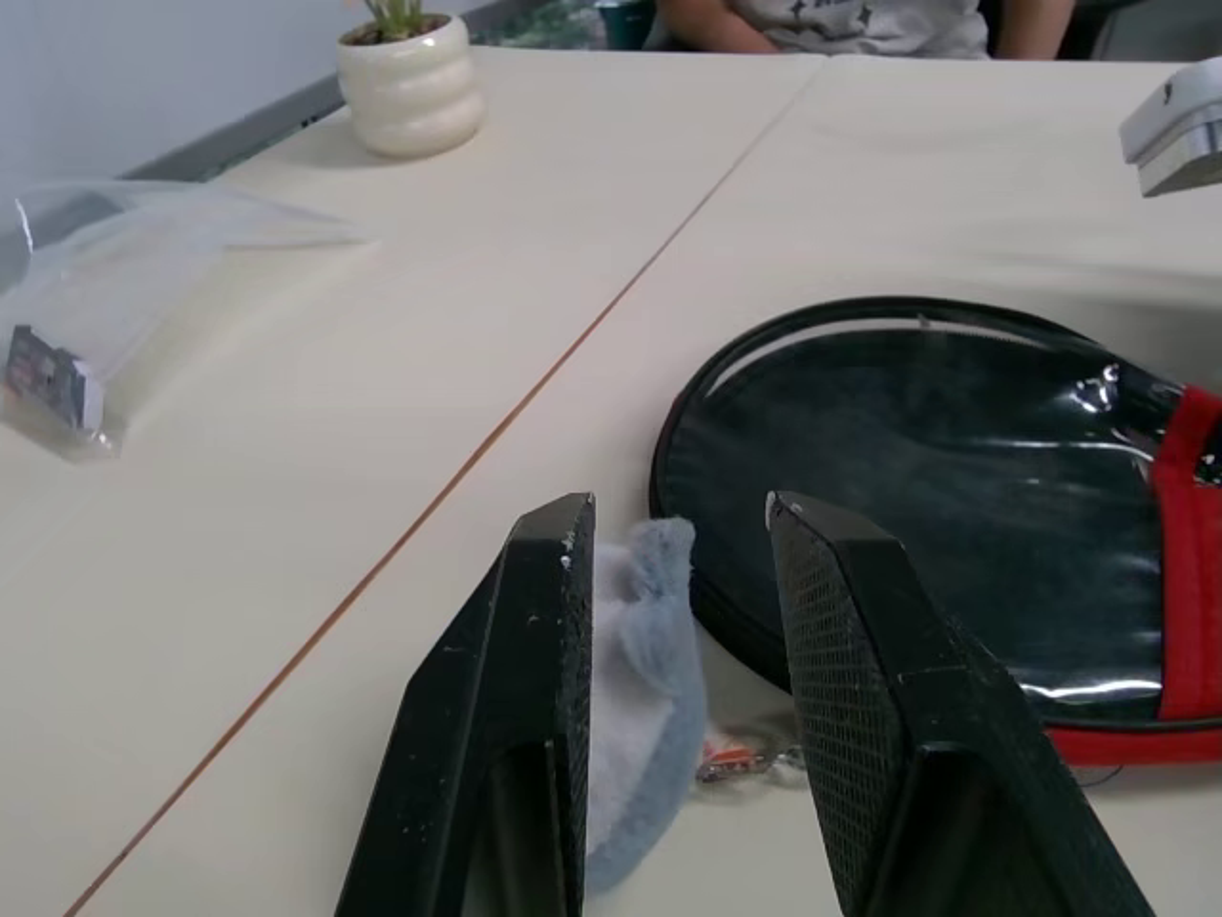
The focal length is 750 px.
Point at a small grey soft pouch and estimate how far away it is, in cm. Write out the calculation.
Location: (638, 688)
Endpoints: (646, 854), (656, 520)
Span in the image = sqrt((656 - 646)^2 + (854 - 520)^2) = 334 px
Real span: about 8.3 cm
Distance = focal length * real span / span in the image = 750 * 8.3 / 334 = 18.6 cm
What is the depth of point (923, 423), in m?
0.264
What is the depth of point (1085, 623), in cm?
20.1
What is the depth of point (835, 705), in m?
0.073
